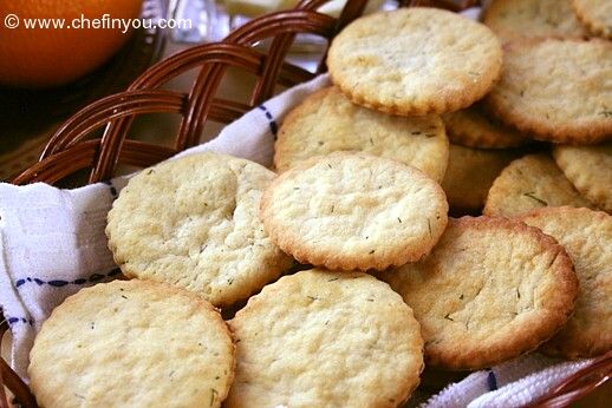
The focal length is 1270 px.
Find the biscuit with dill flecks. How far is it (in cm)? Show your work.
Location: (488, 293)
Opposite edges: (415, 314), (571, 269)
Size in pixels = sqrt((571 - 415)^2 + (314 - 269)^2) = 162 px
Actual size ≈ 5.3 cm
Depth = focal length * actual size / size in pixels = 1270 * 5.3 / 162 = 41.5 cm
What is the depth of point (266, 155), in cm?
49.3
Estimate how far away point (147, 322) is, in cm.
40.7
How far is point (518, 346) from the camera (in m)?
0.40
